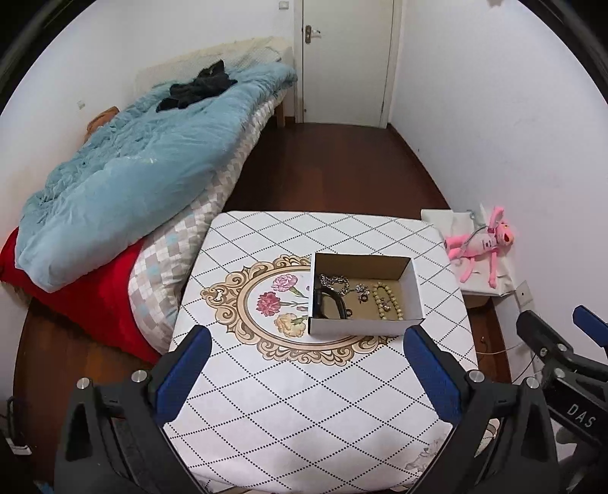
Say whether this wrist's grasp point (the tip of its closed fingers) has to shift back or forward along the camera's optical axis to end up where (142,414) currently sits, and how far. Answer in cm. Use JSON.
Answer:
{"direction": "back", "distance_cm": 8.6}

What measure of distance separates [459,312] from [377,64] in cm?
217.9

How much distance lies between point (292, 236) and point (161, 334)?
13.90 inches

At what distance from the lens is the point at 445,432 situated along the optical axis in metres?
0.248

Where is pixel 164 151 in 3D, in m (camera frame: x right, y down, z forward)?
(-0.356, -0.266, 0.460)

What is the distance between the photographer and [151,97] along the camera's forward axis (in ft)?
3.805

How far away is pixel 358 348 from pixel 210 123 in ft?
2.445

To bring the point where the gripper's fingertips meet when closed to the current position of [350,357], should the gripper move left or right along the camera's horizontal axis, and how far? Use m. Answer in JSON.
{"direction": "right", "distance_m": 0.071}

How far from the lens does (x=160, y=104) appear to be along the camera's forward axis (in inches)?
39.84

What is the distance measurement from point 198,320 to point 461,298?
0.517 metres

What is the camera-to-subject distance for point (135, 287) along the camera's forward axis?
0.374 metres

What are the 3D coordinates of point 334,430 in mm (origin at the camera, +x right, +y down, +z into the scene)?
(42, 253, 271)

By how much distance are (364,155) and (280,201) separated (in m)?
0.830

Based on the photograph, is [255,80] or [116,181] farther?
[255,80]

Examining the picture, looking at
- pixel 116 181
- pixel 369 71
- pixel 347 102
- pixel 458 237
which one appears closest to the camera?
pixel 116 181

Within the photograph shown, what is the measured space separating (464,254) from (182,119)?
1.411 metres

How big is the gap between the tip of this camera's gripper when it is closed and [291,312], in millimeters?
270

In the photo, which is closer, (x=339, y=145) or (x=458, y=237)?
(x=458, y=237)

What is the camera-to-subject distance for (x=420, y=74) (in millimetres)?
1159

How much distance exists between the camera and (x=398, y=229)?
0.519 m

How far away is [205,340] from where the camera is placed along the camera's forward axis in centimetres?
9.9

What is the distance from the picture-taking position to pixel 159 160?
1.435ft

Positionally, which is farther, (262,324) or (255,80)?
(255,80)

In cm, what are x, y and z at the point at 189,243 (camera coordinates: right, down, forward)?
(-27.5, -3.5, 49.8)

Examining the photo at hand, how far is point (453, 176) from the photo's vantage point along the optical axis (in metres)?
1.058

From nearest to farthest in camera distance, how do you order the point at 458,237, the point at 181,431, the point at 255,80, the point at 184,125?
the point at 181,431 < the point at 184,125 < the point at 458,237 < the point at 255,80

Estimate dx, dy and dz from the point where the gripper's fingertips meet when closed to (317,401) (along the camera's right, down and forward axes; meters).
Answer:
(0.016, 0.178, 0.171)
